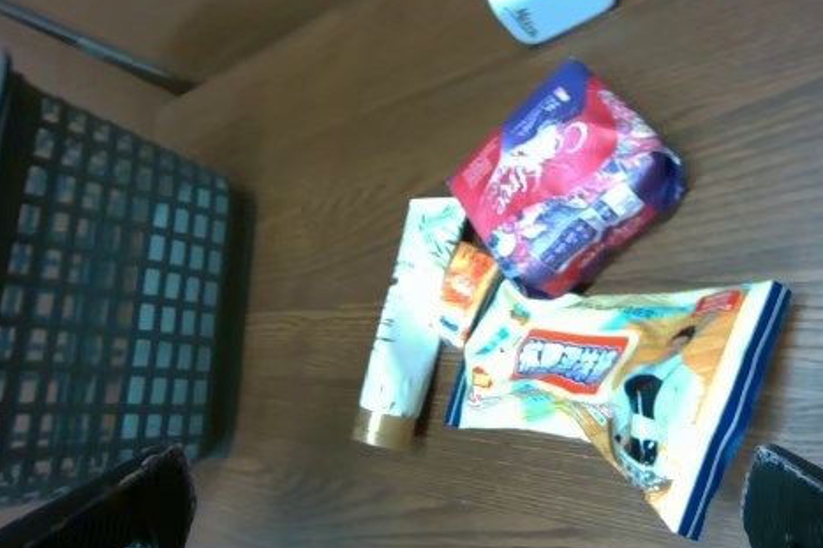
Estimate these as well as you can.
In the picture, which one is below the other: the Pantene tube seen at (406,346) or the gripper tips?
the gripper tips

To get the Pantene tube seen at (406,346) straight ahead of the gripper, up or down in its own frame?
down

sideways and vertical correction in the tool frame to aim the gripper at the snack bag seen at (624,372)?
8.5 cm right, then 11.0 cm down

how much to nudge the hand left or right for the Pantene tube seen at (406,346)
4.9 cm left

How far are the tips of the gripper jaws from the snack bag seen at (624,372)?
23.2 cm

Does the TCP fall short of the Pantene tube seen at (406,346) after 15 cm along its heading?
yes

